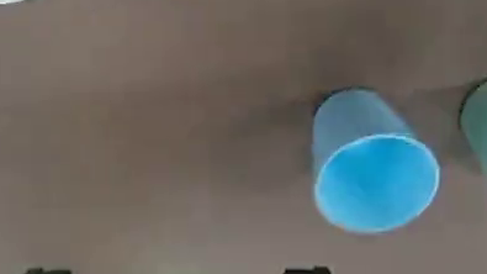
The depth of the blue cup at pixel (x=370, y=159) is 0.365 meters.
A grasp on the blue cup at pixel (x=370, y=159) requires a jaw opening of about 0.076 meters.
